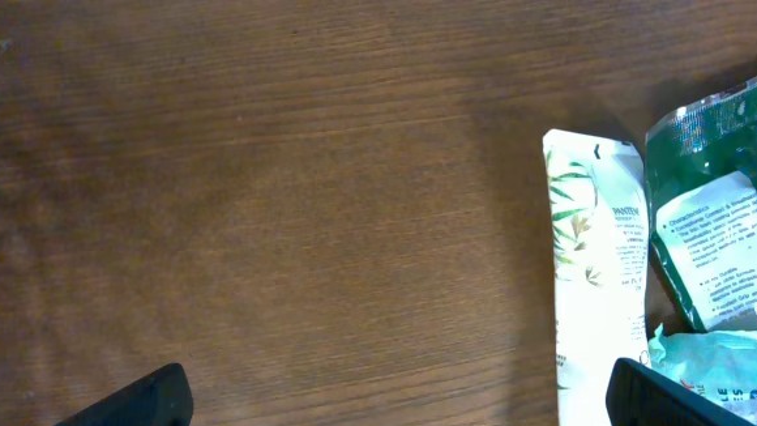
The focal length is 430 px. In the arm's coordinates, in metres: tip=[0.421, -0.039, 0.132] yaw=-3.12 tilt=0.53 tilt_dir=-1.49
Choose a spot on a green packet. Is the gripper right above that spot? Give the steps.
Green packet: at (732, 145)
Spot straight below the gripper: (408, 315)
Error right in the image ~ 0.171 m
Error up in the image ~ 0.091 m
Image right, in the arm's axes = (cos(yaw), sin(yaw)) = (cos(-3.12), sin(-3.12)) = (-1.000, -0.022)
Image up, in the arm's axes = (-sin(yaw), cos(yaw)) = (0.022, -1.000)
Move = error right * image right + error up * image up = 0.171 * (-1.000, -0.022) + 0.091 * (0.022, -1.000) = (-0.169, -0.095) m
Goal = tip + move = (0.421, -0.039) + (-0.169, -0.095) = (0.252, -0.134) m
Length of the move = sqrt((-0.169)**2 + (-0.095)**2) = 0.194 m
Lined up (within 0.02 m)? 0.194 >= 0.02, so no
